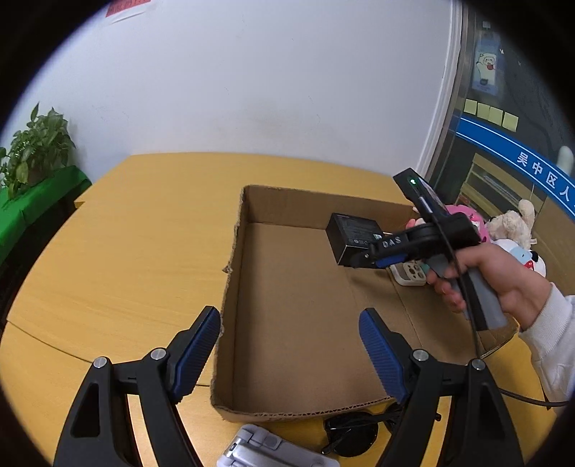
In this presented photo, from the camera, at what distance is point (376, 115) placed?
2.353ft

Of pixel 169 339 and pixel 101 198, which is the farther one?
pixel 101 198

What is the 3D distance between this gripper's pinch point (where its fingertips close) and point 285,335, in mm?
141

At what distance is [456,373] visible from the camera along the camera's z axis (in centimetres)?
6.0

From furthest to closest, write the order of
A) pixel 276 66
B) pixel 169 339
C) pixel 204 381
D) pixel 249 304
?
pixel 276 66 > pixel 249 304 > pixel 169 339 > pixel 204 381

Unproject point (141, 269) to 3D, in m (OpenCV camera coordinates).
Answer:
(-0.226, 0.034, 0.289)

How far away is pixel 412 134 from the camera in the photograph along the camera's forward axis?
0.775 m

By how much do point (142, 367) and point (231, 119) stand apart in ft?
2.668

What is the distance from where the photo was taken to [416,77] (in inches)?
23.52

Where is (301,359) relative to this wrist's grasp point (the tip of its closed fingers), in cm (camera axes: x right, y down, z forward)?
(1.5, 9.3, 10.2)

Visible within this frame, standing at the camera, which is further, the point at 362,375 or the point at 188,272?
the point at 188,272

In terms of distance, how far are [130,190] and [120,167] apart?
0.251 metres

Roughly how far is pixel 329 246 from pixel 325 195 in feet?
0.312

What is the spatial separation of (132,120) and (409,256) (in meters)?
0.962

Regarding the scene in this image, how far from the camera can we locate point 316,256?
0.372 metres

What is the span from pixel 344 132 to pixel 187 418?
92.0cm

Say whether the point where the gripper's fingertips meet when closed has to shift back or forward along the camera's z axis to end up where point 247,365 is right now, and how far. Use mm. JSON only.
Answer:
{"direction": "forward", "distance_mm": 86}

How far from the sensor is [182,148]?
0.720 m

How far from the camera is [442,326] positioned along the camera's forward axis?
287 millimetres

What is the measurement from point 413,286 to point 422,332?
0.096 metres

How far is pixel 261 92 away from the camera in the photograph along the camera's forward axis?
2.083ft

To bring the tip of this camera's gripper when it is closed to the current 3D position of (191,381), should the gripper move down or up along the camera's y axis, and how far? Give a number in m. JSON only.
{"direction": "down", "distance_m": 0.020}

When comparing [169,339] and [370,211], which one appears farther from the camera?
[370,211]

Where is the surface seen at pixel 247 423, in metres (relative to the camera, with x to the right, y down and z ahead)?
(-0.039, 0.171, 0.165)

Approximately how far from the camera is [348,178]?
2.397 ft

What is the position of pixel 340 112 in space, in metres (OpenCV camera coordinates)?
(0.198, -0.509, 0.708)

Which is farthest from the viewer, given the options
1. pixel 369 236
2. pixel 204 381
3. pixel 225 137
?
pixel 225 137
